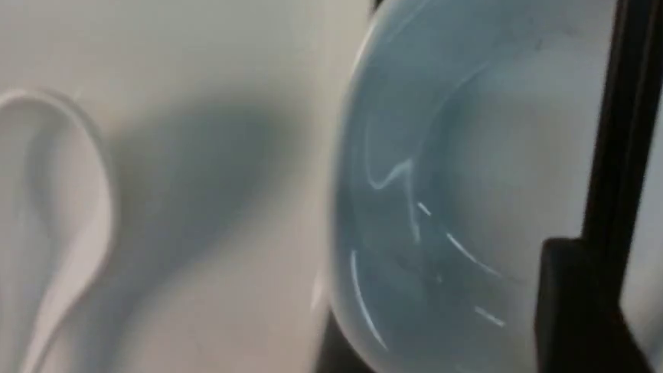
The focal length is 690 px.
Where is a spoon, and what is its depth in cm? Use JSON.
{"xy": [37, 178], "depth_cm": 21.7}
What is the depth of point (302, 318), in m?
0.22
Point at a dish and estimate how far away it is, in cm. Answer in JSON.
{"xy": [468, 132], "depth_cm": 21.2}
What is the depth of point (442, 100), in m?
0.21
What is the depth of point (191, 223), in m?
0.22
